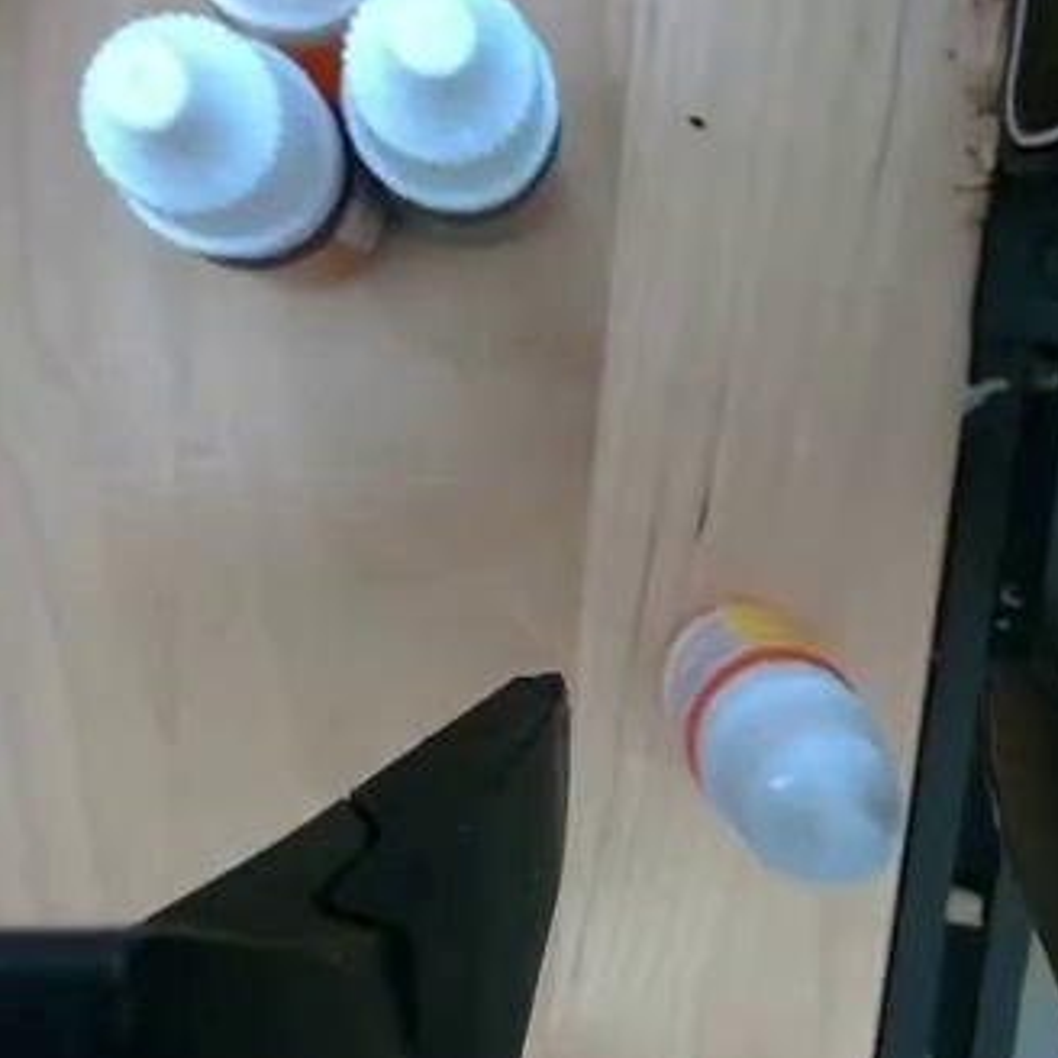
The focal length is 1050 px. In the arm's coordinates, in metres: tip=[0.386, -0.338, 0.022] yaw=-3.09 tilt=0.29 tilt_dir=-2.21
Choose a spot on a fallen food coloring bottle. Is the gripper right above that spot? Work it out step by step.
Fallen food coloring bottle: at (775, 749)
Where the gripper would land: (769, 692)
Gap right in the picture: about -0.005 m
Gap up in the picture: about 0.000 m
Picture right, in the arm's axes = (cos(yaw), sin(yaw)) = (cos(-3.09), sin(-3.09)) = (-0.999, -0.052)
Picture up, in the arm's axes = (-sin(yaw), cos(yaw)) = (0.052, -0.999)
Move = gap right * picture right + gap up * picture up = -0.005 * (-0.999, -0.052) + 0.000 * (0.052, -0.999) = (0.005, 0.000) m
New position = tip + move = (0.386, -0.338) + (0.005, 0.000) = (0.391, -0.338) m
Length of the move = sqrt(0.005^2 + 0.000^2) = 0.005 m
Lined up (within 0.02 m)? 0.005 < 0.02, so yes
